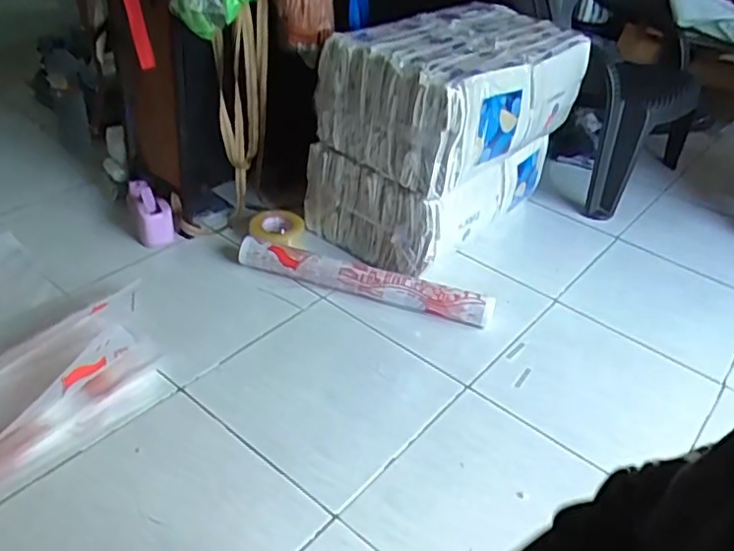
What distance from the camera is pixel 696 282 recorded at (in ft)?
5.481

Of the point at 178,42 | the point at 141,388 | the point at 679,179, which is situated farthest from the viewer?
the point at 679,179

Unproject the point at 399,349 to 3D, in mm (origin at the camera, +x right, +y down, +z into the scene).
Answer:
(71, 160, 1400)

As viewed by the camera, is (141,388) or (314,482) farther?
(141,388)

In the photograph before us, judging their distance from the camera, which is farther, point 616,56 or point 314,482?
point 616,56

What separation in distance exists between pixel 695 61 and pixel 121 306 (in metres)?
1.903

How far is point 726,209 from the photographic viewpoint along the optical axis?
208.8cm

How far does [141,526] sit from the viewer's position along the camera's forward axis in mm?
1021

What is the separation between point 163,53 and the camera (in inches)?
55.19

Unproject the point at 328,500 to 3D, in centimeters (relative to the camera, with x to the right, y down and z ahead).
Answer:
(-6.5, 37.4, 108.3)

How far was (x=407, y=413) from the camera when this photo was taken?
126.5 cm

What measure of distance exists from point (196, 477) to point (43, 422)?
0.926 feet

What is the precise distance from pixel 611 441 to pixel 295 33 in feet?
3.733

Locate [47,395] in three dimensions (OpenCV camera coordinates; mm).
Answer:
(-555, 208, 1132)

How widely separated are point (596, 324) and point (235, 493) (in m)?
0.895

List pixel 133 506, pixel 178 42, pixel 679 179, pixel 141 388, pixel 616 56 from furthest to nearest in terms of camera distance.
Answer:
1. pixel 616 56
2. pixel 679 179
3. pixel 178 42
4. pixel 141 388
5. pixel 133 506

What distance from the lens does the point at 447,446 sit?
1.198 metres

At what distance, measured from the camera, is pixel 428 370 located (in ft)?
4.449

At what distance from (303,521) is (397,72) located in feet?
2.900

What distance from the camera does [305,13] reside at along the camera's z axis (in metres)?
1.523

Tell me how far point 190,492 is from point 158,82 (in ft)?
2.921

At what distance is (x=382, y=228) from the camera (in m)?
1.547
